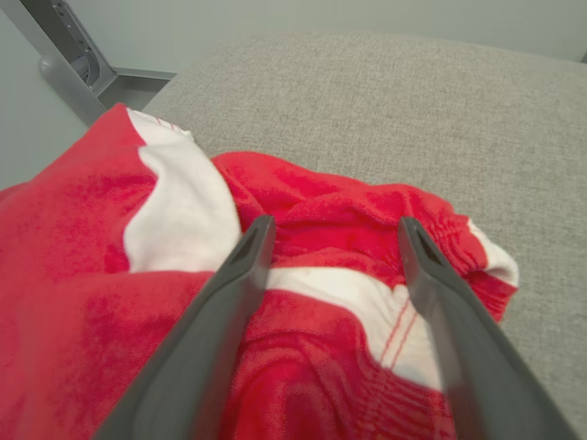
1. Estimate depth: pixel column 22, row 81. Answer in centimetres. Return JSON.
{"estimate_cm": 42.2}
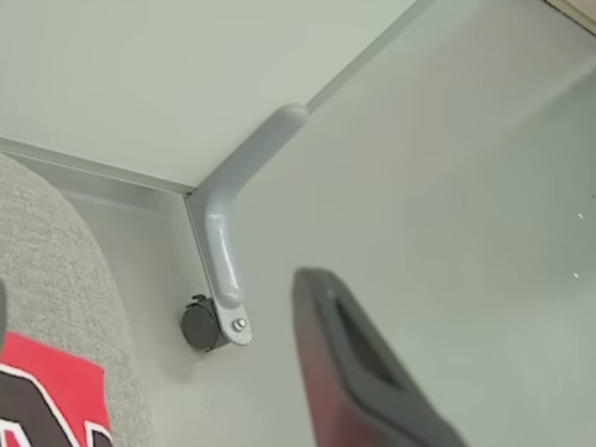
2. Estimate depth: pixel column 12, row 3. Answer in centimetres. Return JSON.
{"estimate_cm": 56.5}
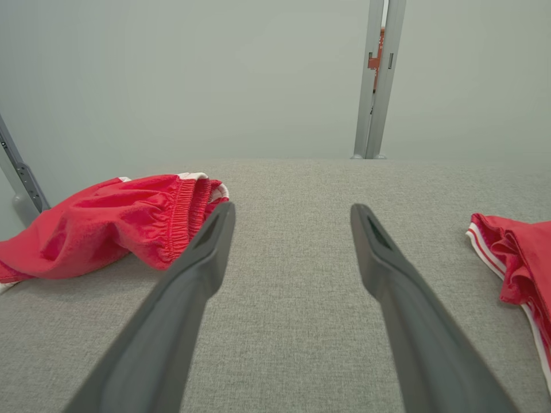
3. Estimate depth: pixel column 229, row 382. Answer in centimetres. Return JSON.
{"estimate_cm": 18.5}
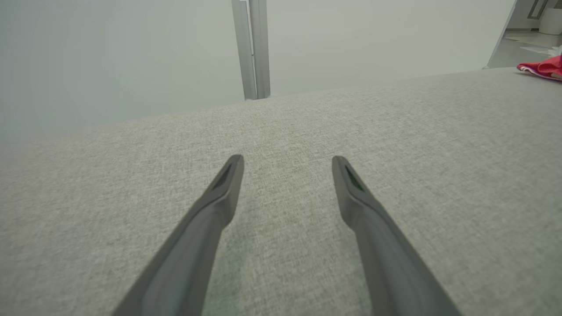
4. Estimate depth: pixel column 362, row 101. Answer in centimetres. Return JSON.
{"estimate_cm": 23.5}
